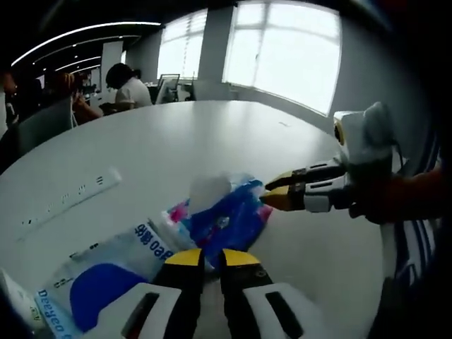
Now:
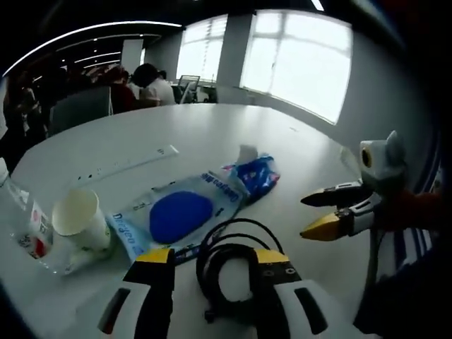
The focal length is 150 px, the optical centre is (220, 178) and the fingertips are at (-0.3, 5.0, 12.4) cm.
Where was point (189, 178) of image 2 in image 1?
[118, 236]
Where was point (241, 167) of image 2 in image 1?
[199, 216]
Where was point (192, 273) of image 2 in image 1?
out of view
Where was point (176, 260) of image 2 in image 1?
out of view
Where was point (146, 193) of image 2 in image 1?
[65, 263]
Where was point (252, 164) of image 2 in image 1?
[222, 205]
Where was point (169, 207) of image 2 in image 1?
[90, 286]
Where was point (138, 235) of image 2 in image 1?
[67, 320]
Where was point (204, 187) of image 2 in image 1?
[137, 255]
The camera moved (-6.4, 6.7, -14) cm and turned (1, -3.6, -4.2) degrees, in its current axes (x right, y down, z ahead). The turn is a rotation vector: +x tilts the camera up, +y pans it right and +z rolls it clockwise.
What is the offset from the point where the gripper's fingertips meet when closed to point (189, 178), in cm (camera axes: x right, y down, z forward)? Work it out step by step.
In image 1: (118, 236)
Lens distortion: too large to triangulate
Estimated depth ≈ 29.5 cm
Right of the camera = (x - centre x) × depth / focal length = (189 - 220) × 29.5 / 150 = -6.1 cm
Down from the camera = (y - centre y) × depth / focal length = (178 - 178) × 29.5 / 150 = 0.0 cm
From the fingertips = (right, down, depth) - fingertips = (-6.1, 0.0, 29.5) - (-0.3, 5.0, 12.4) = (-5.8, -5.0, 17.1) cm
Between the fingers? no
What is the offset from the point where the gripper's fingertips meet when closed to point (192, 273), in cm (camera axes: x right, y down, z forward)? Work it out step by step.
In image 1: out of view, so can't triangulate
Estimated depth ≈ 16.6 cm
Right of the camera ≈ -3.6 cm
Down from the camera ≈ 12.5 cm
From the fingertips = (right, down, depth) - fingertips = (-3.6, 12.5, 16.6) - (-0.3, 5.0, 12.4) = (-3.3, 7.5, 4.2) cm
Between the fingers? no
